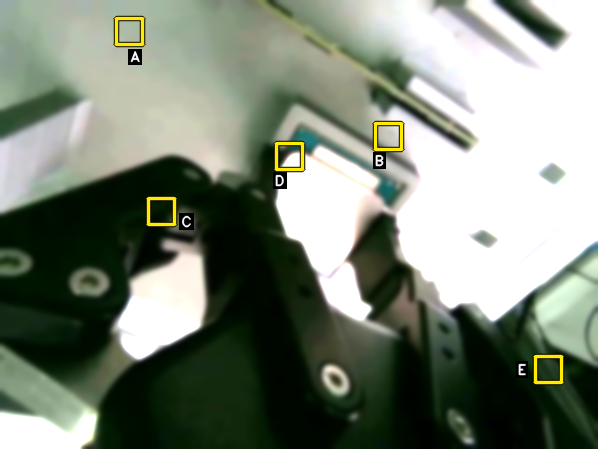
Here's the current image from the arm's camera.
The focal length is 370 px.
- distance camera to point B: 14 centimeters
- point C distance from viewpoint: 9 centimeters
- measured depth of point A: 13 centimeters
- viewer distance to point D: 13 centimeters
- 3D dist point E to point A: 117 centimeters
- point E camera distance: 95 centimeters
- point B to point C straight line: 9 centimeters
